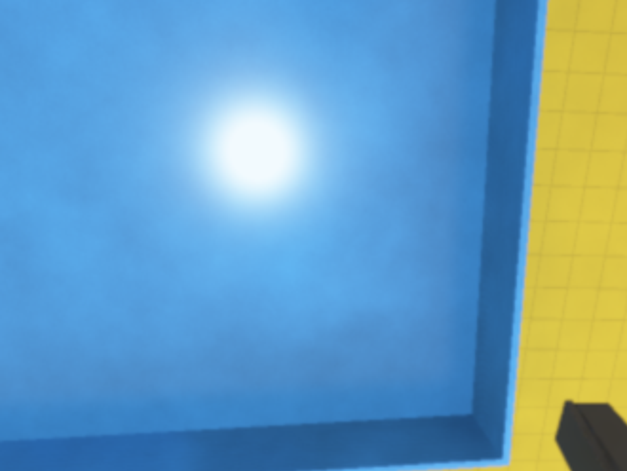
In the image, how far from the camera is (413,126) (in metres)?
0.22

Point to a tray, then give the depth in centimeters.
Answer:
(124,166), 21.5 centimeters

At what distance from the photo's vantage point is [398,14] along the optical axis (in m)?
0.21

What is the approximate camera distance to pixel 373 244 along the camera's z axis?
22.4 cm

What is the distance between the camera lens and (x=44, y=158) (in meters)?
0.21

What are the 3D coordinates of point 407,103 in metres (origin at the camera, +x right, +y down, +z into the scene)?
(0.036, -0.049, 0.217)

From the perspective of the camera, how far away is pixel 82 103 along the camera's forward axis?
211 millimetres

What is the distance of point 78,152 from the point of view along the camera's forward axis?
8.42 inches

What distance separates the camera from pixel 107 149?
0.703 feet

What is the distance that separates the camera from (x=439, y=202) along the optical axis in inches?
8.78

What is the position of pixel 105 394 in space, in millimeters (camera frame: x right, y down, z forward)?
(-89, 68, 229)
